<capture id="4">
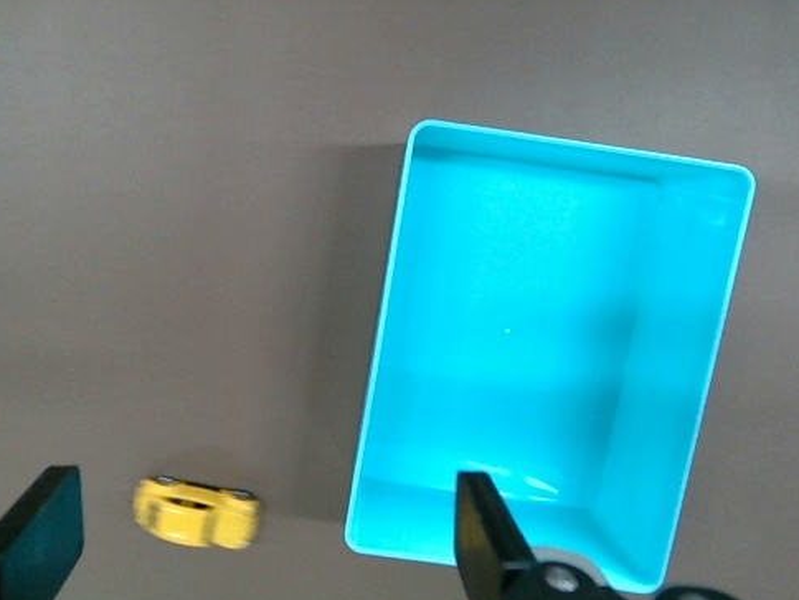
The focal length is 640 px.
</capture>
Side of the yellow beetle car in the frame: left.
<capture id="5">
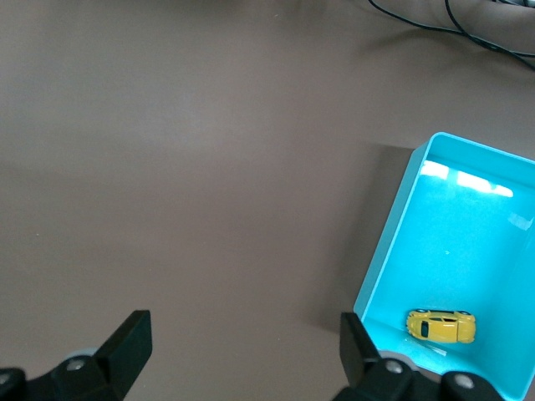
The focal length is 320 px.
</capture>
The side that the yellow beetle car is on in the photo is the right.
